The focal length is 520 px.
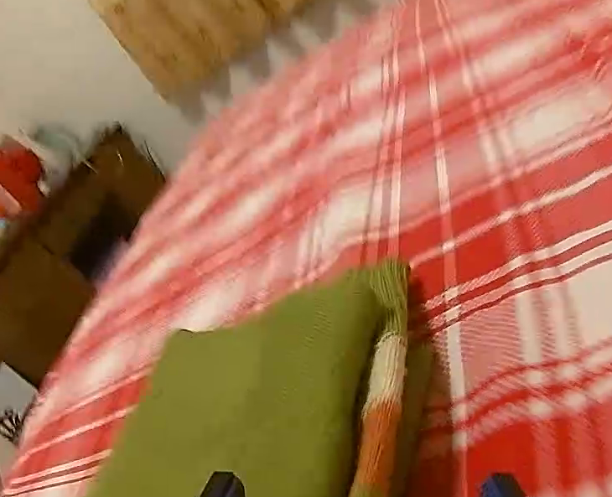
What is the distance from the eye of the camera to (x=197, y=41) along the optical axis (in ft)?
6.369

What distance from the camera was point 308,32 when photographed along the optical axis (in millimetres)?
1914

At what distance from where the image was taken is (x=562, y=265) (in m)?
0.216

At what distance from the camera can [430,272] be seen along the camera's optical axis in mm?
277

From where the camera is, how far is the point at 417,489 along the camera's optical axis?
0.180 meters

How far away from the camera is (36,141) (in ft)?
7.234

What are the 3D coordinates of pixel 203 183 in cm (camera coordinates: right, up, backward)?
(-16.9, 11.0, -83.7)

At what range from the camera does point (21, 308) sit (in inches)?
60.95

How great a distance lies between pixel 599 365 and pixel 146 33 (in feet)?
7.104

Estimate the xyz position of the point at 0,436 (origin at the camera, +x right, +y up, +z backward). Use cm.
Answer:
(-125.7, -68.0, -170.5)

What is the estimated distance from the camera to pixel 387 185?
38.8cm

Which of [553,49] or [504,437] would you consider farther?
[553,49]

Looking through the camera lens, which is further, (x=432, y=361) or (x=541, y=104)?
(x=541, y=104)

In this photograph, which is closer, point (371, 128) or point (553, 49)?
point (553, 49)

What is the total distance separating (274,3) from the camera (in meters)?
1.790

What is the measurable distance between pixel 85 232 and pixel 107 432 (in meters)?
1.830

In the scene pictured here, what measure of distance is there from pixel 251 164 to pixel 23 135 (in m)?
1.972

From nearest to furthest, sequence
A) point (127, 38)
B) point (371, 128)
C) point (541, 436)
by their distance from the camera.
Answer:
point (541, 436) → point (371, 128) → point (127, 38)

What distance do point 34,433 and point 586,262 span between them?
0.602m

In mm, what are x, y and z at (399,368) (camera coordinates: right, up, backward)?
(39, -49, -206)

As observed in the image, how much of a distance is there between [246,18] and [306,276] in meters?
1.774

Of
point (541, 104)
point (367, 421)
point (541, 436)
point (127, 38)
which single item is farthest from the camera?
point (127, 38)

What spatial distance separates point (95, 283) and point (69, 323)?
10.79 inches
